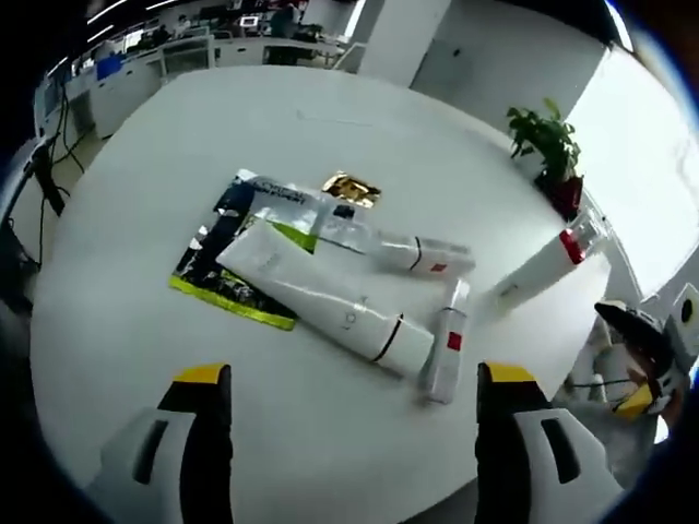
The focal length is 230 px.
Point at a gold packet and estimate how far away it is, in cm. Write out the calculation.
Position in the image: (350, 190)
Endpoints: (328, 180), (377, 200)
Size in pixels = √((377 − 328)² + (200 − 180)²) = 53 px
Real size ≈ 6.6 cm
Distance = focal length × real size / size in pixels = 230 × 6.6 / 53 = 28.6 cm
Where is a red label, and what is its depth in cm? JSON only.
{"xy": [454, 341], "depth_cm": 17.3}
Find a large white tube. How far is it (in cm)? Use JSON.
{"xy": [327, 301], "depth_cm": 16.9}
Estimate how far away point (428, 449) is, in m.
0.142
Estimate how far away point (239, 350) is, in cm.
15.1
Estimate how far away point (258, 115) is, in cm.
34.8
